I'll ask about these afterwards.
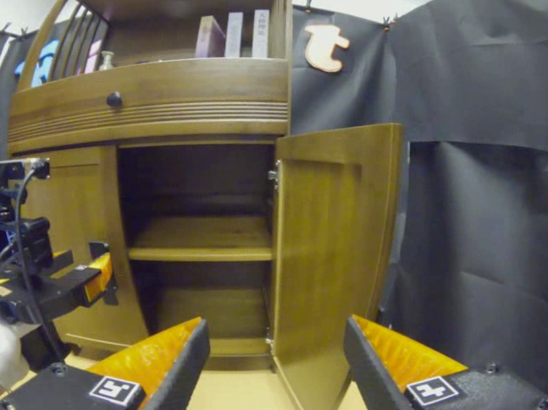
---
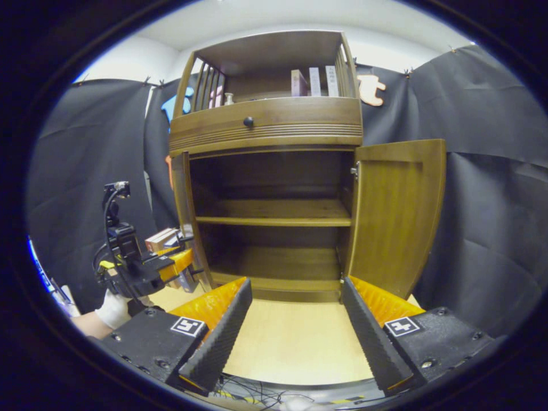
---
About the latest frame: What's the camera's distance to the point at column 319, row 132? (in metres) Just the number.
0.403
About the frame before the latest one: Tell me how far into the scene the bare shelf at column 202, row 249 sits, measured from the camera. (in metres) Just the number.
0.479
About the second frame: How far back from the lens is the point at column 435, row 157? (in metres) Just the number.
0.147
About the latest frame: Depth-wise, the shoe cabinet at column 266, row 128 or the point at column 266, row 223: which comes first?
shoe cabinet at column 266, row 128
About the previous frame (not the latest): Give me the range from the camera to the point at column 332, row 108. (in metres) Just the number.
0.991
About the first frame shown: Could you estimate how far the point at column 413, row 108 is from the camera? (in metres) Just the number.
0.921
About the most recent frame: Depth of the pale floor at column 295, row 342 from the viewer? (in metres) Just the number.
0.389
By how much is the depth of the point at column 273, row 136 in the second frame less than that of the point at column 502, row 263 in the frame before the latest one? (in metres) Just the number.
0.136
